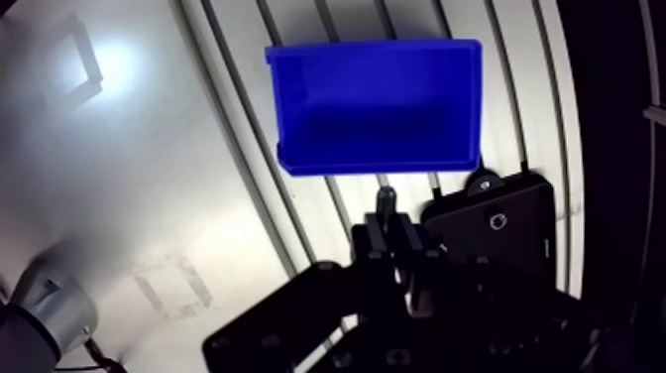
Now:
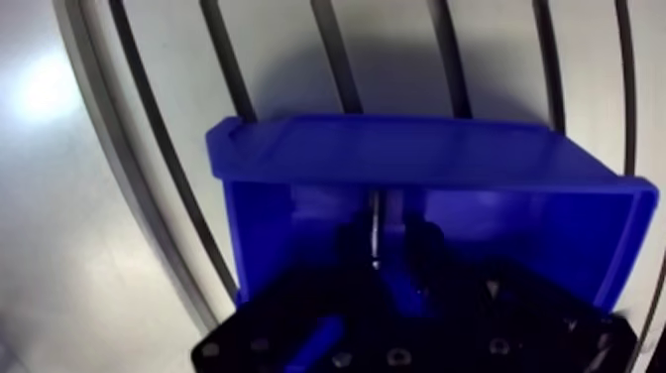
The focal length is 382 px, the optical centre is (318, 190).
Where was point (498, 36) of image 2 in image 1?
out of view
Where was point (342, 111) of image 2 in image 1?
[328, 41]
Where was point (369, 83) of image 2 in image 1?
[341, 25]
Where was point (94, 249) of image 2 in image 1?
[176, 143]
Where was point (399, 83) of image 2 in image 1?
[357, 23]
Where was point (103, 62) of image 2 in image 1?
[192, 23]
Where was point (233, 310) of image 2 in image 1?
[269, 177]
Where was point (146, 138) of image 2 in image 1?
[218, 65]
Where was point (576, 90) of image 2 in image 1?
[457, 17]
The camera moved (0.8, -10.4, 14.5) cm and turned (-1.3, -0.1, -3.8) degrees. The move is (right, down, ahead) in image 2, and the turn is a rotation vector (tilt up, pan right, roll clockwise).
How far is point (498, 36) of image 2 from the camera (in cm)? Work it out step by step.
In image 1: out of view, so can't triangulate
Estimated depth ~ 14.8 cm
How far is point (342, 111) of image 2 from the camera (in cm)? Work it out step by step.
In image 1: (328, 41)
Lens distortion: too large to triangulate
Estimated depth ~ 17.2 cm
